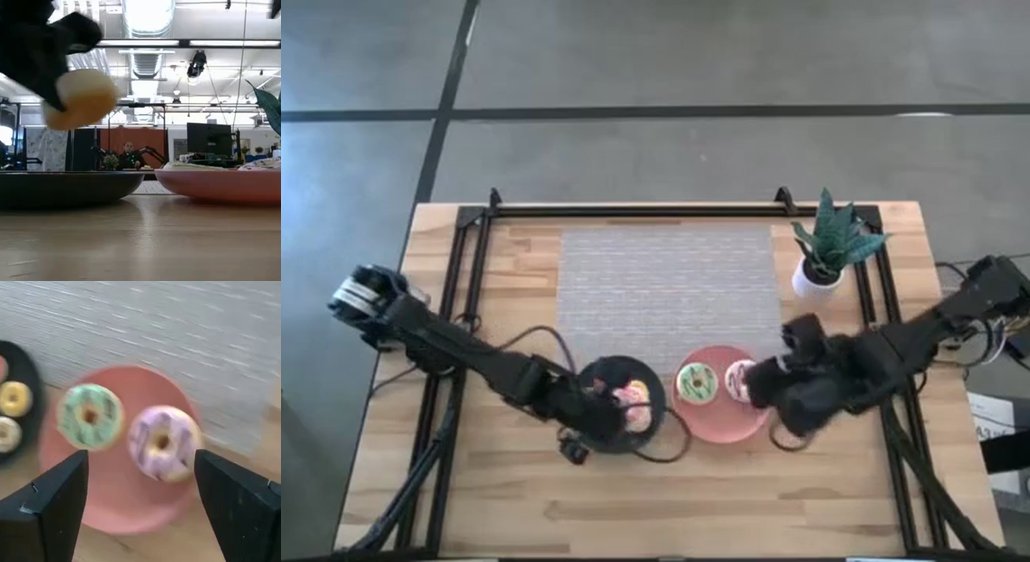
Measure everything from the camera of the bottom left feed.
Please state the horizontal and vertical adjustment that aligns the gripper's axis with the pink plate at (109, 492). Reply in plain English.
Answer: 2.7 centimetres to the left and 14.0 centimetres down.
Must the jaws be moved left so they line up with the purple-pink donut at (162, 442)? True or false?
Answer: false
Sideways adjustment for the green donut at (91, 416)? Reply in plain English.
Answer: 4.9 centimetres to the left, more or less.
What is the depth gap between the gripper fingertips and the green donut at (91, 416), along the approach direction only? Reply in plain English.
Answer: The green donut at (91, 416): 20.0 centimetres.
